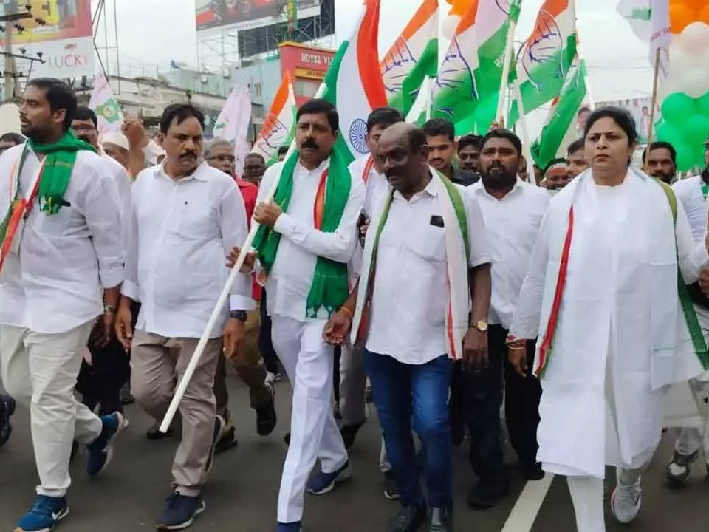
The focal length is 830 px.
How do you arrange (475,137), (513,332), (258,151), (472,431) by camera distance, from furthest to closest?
(258,151) > (475,137) > (472,431) > (513,332)

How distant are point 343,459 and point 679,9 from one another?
3561 millimetres

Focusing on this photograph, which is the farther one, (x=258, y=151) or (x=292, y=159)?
(x=258, y=151)

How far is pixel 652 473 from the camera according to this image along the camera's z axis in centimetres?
473

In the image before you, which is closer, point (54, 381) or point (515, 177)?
point (54, 381)

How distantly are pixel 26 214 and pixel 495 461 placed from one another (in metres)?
2.66

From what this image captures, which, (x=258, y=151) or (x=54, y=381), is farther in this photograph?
(x=258, y=151)

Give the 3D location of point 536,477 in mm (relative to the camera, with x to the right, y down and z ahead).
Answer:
(1001, 1164, 4575)

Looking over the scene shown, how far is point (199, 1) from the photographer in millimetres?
47799

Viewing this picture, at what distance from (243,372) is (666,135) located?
3.61 m

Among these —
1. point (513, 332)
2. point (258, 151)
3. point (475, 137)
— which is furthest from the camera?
point (258, 151)

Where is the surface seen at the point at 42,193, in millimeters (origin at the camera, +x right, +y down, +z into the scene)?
(-1483, -342, 3914)

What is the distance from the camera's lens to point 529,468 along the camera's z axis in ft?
15.0

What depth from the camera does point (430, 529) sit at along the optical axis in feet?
11.9

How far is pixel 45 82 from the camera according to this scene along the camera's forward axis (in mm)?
3984

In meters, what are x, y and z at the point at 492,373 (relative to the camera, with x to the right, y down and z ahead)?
(0.74, 0.58, 4.46)

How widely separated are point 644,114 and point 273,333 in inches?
814

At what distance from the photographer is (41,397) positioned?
389 centimetres

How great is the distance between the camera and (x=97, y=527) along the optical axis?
3.89m

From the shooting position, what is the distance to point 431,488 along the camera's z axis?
3652mm

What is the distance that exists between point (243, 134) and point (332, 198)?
23.6ft

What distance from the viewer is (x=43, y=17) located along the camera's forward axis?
2690 centimetres

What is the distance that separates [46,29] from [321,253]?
26.2 metres
